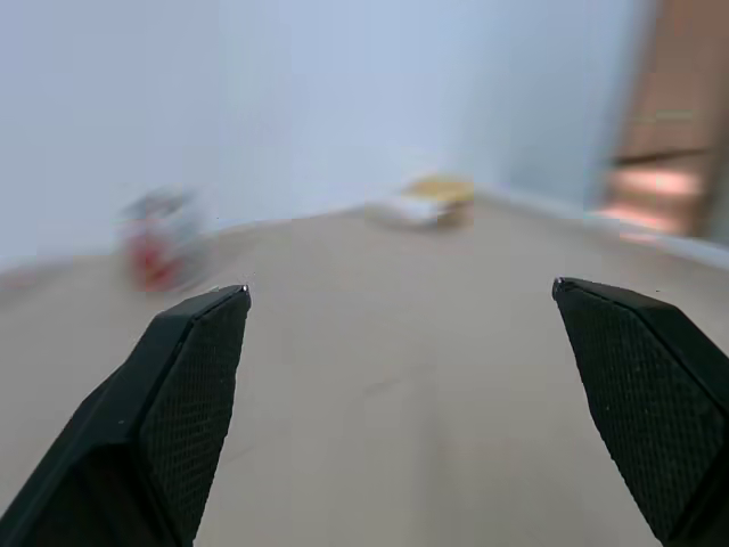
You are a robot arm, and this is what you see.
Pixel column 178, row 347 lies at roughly 6.9 centimeters from the camera.
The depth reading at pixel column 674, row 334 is 6.8 centimeters.
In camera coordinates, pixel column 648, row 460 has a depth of 6.9 centimeters.
